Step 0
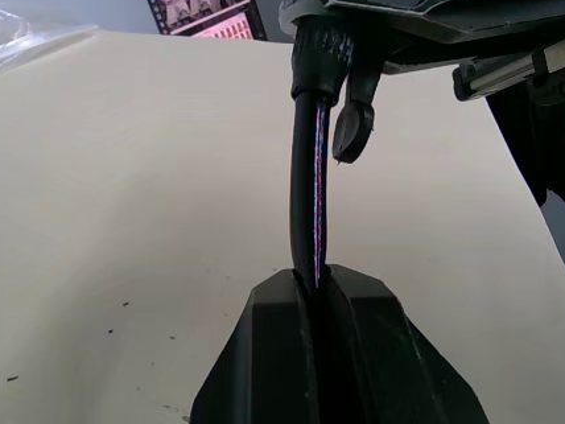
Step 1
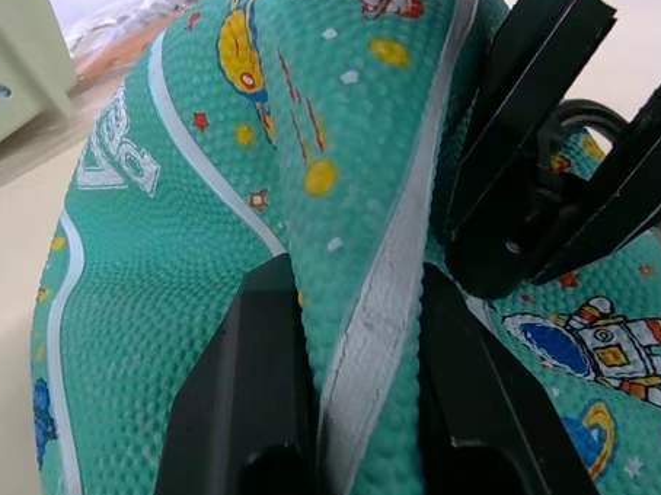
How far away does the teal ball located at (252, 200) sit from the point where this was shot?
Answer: 4.2 inches
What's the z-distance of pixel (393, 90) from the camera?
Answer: 3.1 inches
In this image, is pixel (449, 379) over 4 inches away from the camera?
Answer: no
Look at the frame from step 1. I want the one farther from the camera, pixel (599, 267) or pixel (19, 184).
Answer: pixel (19, 184)
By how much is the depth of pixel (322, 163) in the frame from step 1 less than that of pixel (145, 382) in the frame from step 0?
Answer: 4.1 inches
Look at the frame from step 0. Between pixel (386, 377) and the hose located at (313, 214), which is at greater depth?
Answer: the hose located at (313, 214)
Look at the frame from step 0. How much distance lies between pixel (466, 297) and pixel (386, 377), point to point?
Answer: 7.0 inches
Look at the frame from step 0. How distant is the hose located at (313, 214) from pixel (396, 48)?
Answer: 1.4 inches
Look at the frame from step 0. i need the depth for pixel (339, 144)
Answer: 4.3 inches
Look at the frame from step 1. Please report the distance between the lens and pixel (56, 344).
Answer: 4.7 inches
